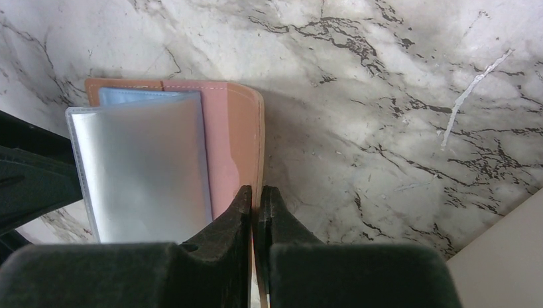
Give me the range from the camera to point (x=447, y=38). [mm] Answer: 114 mm
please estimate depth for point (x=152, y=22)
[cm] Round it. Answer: 16 cm
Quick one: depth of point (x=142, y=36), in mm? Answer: 165 mm
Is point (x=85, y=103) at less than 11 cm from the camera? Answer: No
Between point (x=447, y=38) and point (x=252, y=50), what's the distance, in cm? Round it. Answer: 9 cm
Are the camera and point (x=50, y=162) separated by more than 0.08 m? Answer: Yes
